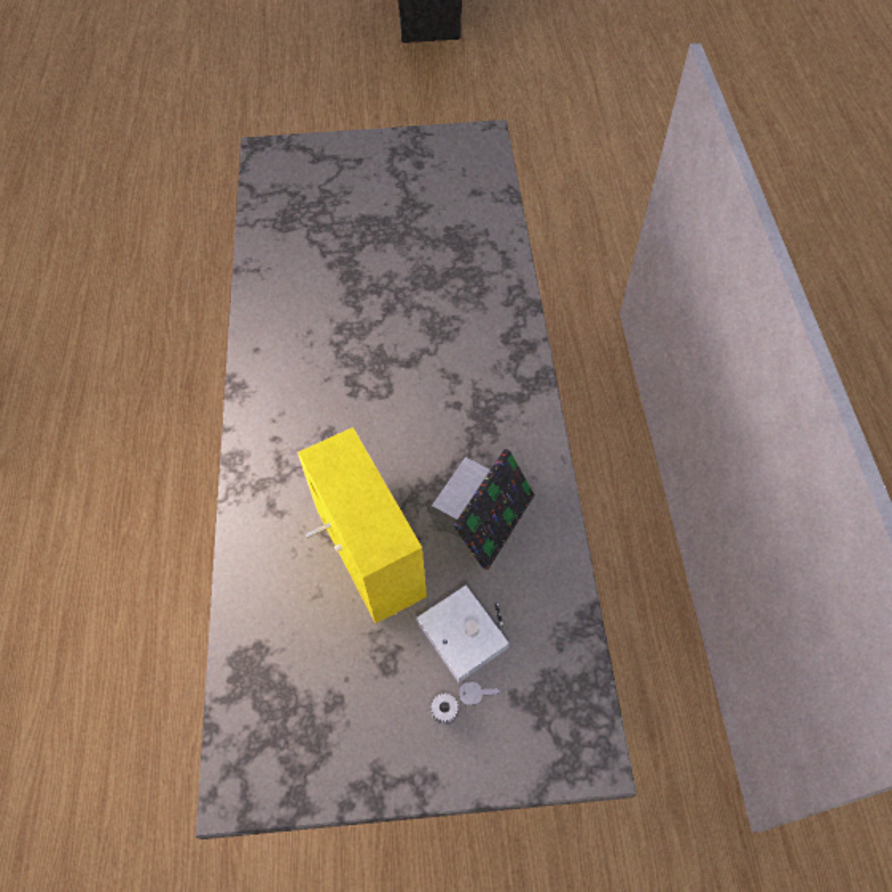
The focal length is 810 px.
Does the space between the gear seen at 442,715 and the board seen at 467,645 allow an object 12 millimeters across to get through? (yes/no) yes
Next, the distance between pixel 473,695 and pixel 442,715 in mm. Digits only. 51
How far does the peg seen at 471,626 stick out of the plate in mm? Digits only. 16
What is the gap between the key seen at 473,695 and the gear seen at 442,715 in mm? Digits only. 7
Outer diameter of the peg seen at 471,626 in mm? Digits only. 18
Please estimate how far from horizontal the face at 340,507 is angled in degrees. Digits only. 1
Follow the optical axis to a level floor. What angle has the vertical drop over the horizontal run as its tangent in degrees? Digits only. 59
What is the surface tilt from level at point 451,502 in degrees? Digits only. 0
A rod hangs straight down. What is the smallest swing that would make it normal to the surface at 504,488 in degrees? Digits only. 62
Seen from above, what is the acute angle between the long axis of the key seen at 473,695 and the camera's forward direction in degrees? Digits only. 88
